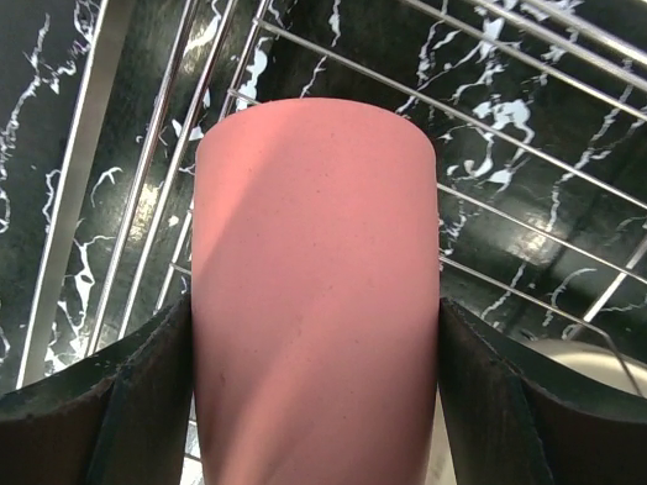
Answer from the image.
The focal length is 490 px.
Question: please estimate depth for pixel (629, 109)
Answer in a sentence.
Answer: The camera is 217 mm from pixel (629, 109).

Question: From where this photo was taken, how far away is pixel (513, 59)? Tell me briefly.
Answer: About 212 mm.

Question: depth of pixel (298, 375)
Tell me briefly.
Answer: Estimated at 100 mm.

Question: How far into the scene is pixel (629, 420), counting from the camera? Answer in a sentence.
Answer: It's about 50 mm away.

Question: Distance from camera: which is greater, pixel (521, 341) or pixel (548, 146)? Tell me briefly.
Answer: Probably pixel (521, 341).

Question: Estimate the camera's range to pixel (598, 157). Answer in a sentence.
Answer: It's about 226 mm away.

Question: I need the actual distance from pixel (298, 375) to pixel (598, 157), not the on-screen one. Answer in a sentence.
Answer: I get 197 mm.

